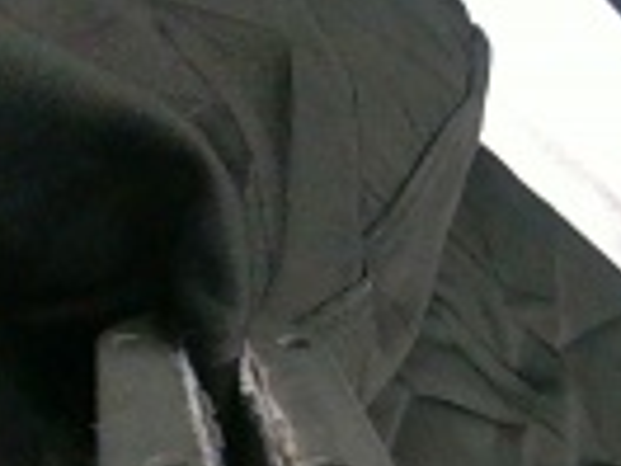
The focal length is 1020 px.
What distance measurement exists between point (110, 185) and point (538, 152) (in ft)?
0.739

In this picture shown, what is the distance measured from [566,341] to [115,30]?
130mm

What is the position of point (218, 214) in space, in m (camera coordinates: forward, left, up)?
(0.102, 0.009, 0.002)

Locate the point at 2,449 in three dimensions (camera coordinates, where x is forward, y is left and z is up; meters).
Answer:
(0.092, 0.029, -0.020)

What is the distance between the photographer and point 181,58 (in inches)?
7.41

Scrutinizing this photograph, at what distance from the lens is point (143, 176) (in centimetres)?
9.9

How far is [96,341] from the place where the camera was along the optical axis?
0.113 m

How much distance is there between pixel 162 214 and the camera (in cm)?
10.3

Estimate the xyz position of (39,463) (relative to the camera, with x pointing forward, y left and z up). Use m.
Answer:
(0.095, 0.026, -0.022)

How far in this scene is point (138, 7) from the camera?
0.191 m

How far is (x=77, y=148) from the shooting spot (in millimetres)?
97

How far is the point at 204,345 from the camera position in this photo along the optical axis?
0.347ft

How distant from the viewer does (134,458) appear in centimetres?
8.1

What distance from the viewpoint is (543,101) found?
33.5 cm
